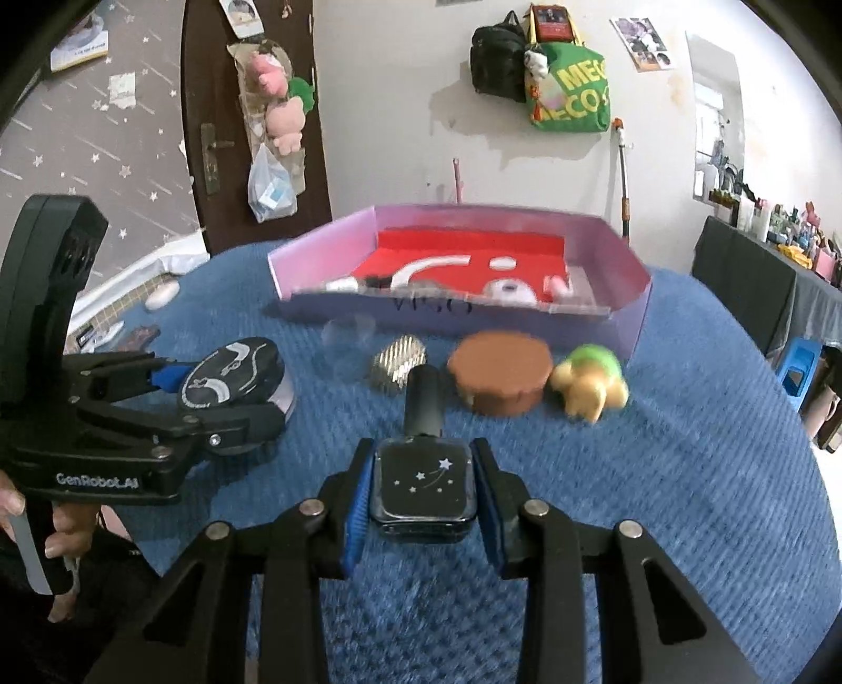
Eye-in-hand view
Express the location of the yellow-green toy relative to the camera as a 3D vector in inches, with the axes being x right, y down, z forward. (3.6, 0.4, 6.1)
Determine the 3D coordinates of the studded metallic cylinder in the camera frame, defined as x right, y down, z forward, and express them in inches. (-0.6, 0.0, 7.6)
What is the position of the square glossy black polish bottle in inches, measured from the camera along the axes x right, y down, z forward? (0.0, 1.6, 4.0)
